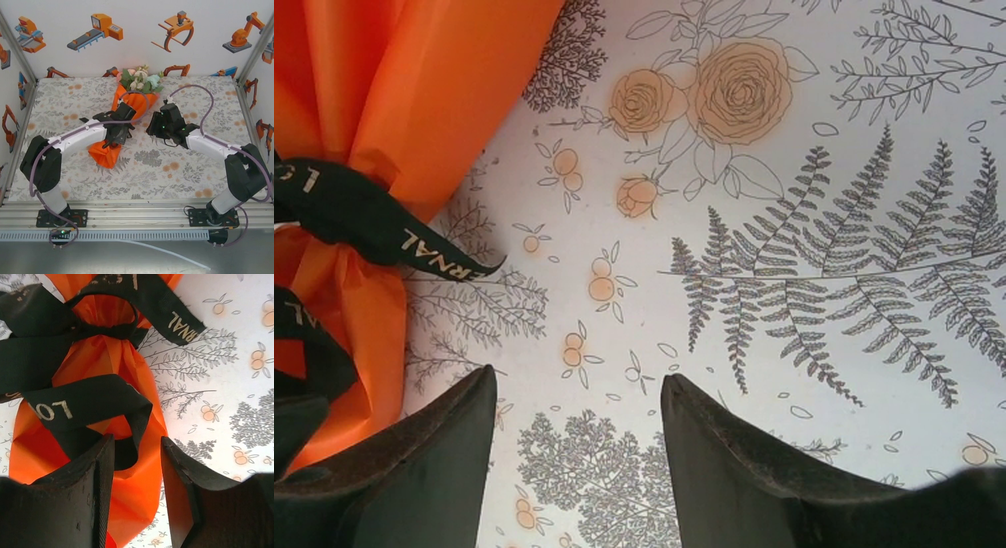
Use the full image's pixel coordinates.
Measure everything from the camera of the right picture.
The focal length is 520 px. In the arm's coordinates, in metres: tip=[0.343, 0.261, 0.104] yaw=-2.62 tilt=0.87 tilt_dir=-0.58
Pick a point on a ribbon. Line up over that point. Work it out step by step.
Ribbon: at (355, 211)
Where the gripper would land: (678, 338)
Gap right in the picture: about -0.118 m
Gap up in the picture: about 0.054 m
Picture right, in the arm's axes = (cos(yaw), sin(yaw)) = (cos(-2.62), sin(-2.62)) = (-0.867, -0.498)
Picture up, in the arm's axes = (-sin(yaw), cos(yaw)) = (0.498, -0.867)
Move = gap right * picture right + gap up * picture up = -0.118 * (-0.867, -0.498) + 0.054 * (0.498, -0.867) = (0.129, 0.012) m
New position = tip + move = (0.343, 0.261) + (0.129, 0.012) = (0.472, 0.273) m
Length of the move = sqrt(0.129^2 + 0.012^2) = 0.130 m
Already lined up (within 0.02 m)? 0.130 >= 0.02, so no
